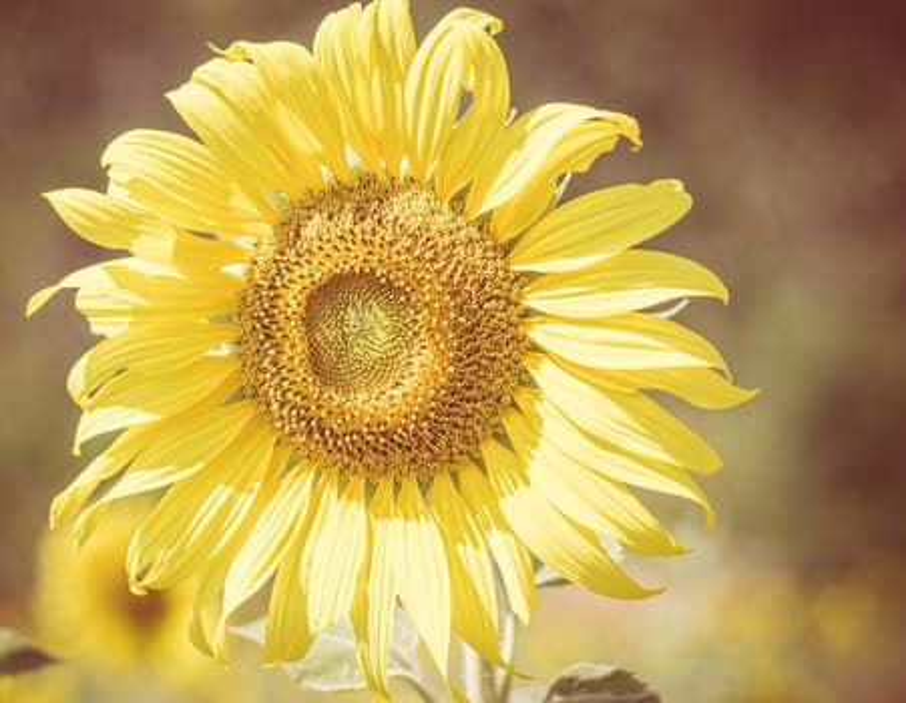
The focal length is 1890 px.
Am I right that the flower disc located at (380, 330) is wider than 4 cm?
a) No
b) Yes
b)

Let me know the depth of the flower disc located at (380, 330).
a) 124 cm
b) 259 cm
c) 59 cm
c)

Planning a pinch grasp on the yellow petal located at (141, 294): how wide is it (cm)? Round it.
2 cm

